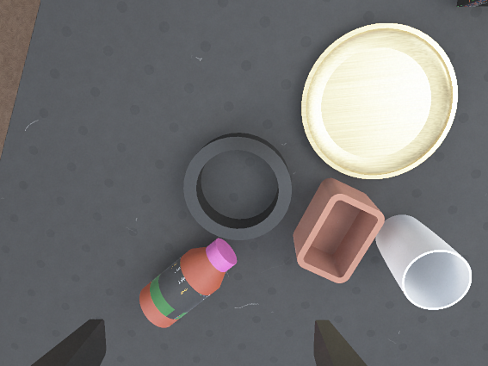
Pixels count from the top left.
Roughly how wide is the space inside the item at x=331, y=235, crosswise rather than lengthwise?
About 4.0 cm.
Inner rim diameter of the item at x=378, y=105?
About 12.7 cm.
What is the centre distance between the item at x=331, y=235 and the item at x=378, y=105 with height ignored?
About 11.7 cm.
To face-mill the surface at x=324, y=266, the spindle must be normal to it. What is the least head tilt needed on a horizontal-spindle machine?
About 1 degree.
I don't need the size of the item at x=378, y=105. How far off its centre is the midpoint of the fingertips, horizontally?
About 14.4 cm.
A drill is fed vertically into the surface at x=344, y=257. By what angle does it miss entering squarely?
About 90 degrees.
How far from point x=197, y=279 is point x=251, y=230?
About 6.7 cm.
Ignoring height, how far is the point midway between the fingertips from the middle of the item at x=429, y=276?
About 16.5 cm.
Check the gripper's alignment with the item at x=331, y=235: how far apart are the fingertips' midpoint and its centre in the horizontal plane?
About 9.2 cm.
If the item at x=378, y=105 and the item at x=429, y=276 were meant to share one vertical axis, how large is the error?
About 13.5 cm.
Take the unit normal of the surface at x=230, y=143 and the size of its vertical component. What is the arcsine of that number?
About 90 degrees.
